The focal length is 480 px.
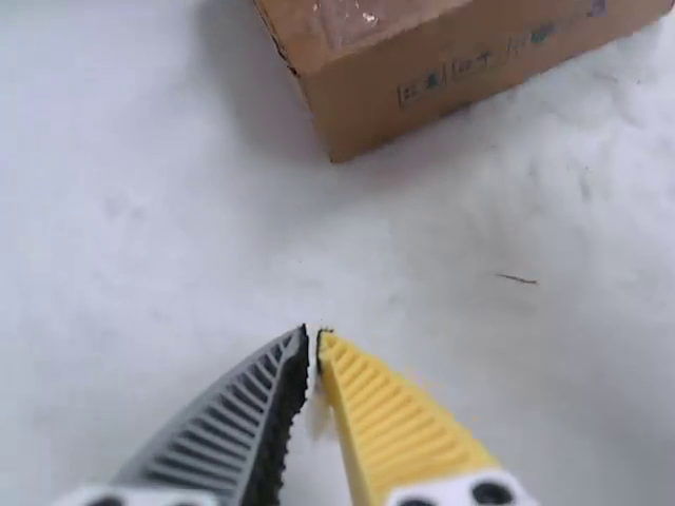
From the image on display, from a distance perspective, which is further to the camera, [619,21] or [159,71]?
[159,71]

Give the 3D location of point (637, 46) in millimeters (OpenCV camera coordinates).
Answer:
(121, -84, 192)

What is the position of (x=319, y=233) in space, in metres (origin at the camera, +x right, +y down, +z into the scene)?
(-0.007, -0.009, 0.185)

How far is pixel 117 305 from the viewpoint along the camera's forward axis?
0.190 metres

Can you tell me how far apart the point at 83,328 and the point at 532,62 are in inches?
8.03

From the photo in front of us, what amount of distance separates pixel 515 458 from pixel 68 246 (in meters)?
0.192

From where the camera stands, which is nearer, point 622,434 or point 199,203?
point 622,434

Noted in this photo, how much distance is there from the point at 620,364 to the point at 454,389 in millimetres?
51

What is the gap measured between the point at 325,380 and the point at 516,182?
107mm

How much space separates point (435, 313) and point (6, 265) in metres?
0.184

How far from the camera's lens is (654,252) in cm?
15.8

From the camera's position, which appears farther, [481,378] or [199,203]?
[199,203]

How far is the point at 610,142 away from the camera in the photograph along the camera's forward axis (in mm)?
177

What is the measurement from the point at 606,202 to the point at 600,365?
2.27 inches

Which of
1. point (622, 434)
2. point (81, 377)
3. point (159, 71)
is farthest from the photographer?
point (159, 71)

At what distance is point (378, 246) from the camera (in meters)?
0.178

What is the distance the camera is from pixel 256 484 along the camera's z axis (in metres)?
0.082

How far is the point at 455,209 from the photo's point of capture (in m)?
0.178

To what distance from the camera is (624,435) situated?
0.454ft

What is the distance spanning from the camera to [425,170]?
0.187m

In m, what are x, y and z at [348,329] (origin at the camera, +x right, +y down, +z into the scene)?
(0.004, 0.026, 0.167)

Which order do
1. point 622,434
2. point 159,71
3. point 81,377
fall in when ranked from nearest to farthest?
1. point 622,434
2. point 81,377
3. point 159,71

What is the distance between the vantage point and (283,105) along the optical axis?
0.214m
